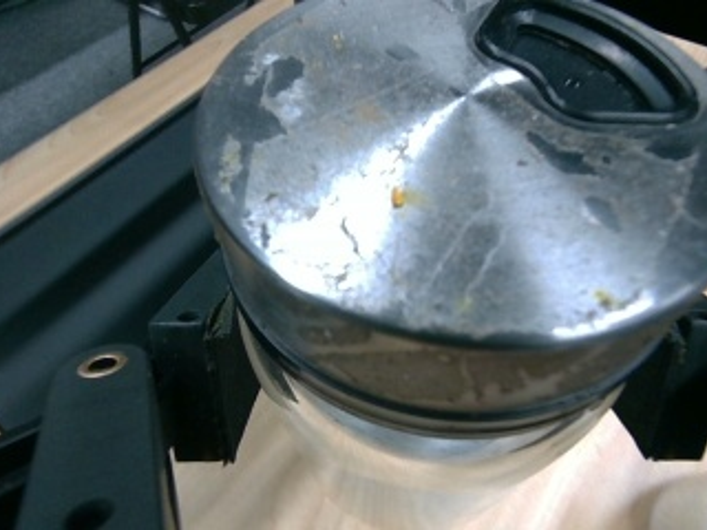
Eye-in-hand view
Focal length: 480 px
**Checking: how far is pixel (x=595, y=493) from my camera right now (inches)? Round it. Write numbers in words.**
ten inches

**What's the as-the-crow-flies distance from pixel (x=217, y=153) to pixel (x=7, y=449) (inches)? Round it. Write numbers in words.**
two inches

**Give the pixel coordinates of a scuffed steel lid.**
(x=447, y=186)

